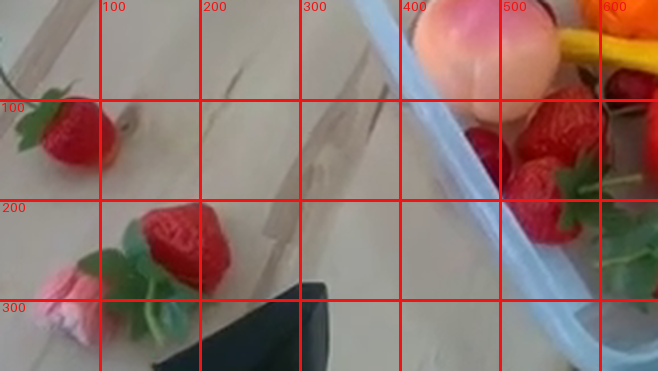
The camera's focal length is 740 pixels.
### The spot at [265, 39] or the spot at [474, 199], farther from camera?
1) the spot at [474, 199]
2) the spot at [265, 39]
2

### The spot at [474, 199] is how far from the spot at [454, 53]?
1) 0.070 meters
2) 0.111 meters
1

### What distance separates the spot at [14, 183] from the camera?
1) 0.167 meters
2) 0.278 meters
2

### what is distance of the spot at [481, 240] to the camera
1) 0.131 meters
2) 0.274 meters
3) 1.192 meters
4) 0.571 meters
2

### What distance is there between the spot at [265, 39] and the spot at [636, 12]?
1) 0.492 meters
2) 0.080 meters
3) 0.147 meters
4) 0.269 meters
3

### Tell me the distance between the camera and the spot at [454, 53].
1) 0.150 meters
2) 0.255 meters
2

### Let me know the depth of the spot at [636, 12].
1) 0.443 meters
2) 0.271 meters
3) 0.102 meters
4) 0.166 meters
2

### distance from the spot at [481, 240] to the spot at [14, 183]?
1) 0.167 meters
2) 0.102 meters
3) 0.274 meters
1

